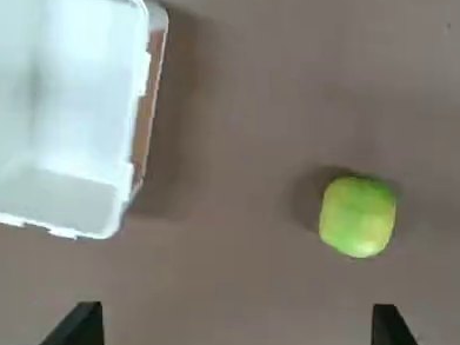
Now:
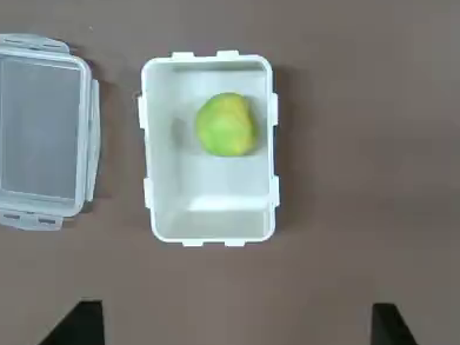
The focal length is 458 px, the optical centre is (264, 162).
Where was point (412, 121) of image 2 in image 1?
[339, 128]
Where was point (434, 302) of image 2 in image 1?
[312, 338]
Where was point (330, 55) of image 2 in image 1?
[255, 16]
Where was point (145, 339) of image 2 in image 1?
out of view
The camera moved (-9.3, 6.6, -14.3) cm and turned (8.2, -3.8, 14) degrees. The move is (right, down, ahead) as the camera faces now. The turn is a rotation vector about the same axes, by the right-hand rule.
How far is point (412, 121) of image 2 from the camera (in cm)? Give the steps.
Match in image 1: (339, 128)
Lens distortion: small
Without the rotation = (339, 128) rotated by (-8.2, 3.8, -14) degrees = (367, 172)
Shift in y = 172 − 121 = 51 px
Pixels from centre = 172 − 162 = 10 px
Depth = (focal length × move down − pixels from centre × move ahead) / shift = (458 × 6.6 − 10 × (-14.3)) / 51 = (3022.8 − (-143)) / 51 = 3165.8 / 51 = 62.1 cm
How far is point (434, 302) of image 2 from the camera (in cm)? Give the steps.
Match in image 1: (312, 338)
Lens distortion: small
Without the rotation = (312, 338) rotated by (-8.2, 3.8, -14) degrees = (400, 398)
Shift in y = 398 − 302 = 96 px
Pixels from centre = 398 − 162 = 236 px
Depth = (focal length × move down − pixels from centre × move ahead) / shift = (458 × 6.6 − 236 × (-14.3)) / 96 = (3022.8 − (-3374.8)) / 96 = 6397.6 / 96 = 66.6 cm
